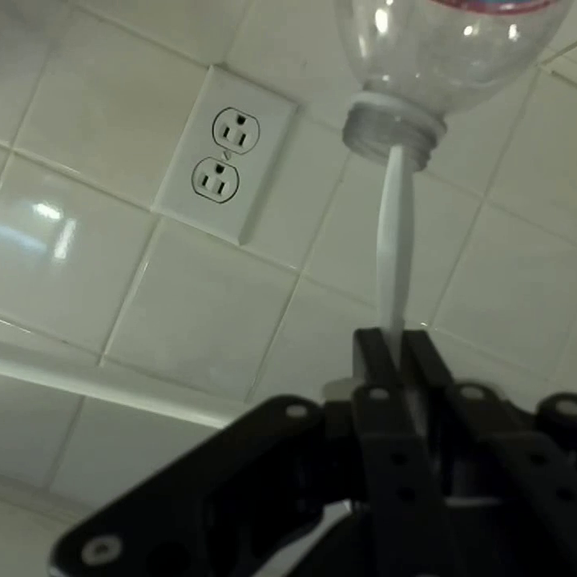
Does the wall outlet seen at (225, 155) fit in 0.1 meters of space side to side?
yes
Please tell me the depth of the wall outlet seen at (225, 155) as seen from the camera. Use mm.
425 millimeters
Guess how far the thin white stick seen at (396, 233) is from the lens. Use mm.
171 millimeters
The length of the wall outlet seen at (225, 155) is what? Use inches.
4.4 inches
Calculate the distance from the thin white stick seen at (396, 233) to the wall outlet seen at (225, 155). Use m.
0.279 meters
